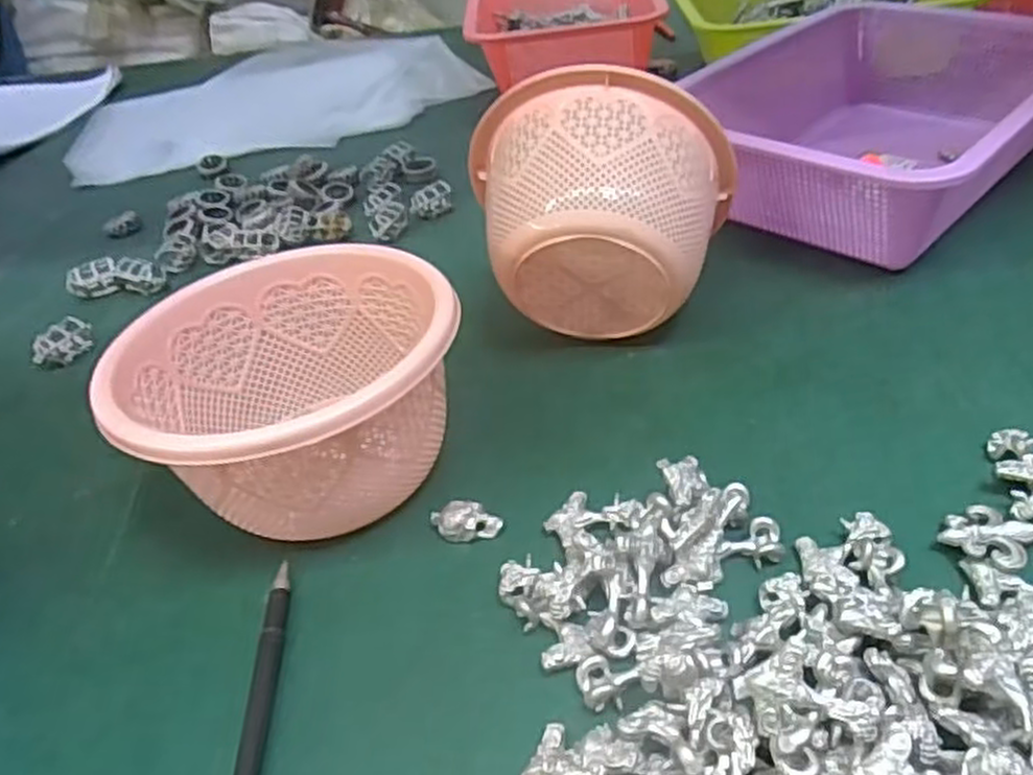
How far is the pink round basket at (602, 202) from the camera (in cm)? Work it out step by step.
Endpoints: (602, 64), (602, 340)
Real size ≈ 14.9 cm
Size in pixels = 340 - 64 = 276 px
Focal length ≈ 800 px
Depth = focal length × real size / size in pixels = 800 × 14.9 / 276 = 43.2 cm
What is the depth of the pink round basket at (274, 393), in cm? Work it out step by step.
Endpoints: (87, 393), (447, 393)
Real size ≈ 17.1 cm
Size in pixels = 447 - 87 = 360 px
Depth = focal length × real size / size in pixels = 800 × 17.1 / 360 = 38.0 cm
